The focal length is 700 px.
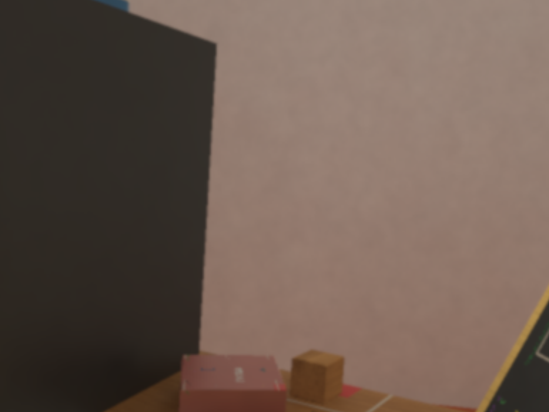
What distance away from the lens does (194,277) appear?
0.60 m

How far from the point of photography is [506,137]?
281.8 centimetres

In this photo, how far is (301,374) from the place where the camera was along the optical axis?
0.54 meters

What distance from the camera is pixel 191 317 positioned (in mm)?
604

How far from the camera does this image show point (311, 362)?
53.5cm

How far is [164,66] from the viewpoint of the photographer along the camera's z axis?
530mm

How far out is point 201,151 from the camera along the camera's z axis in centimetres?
59.4
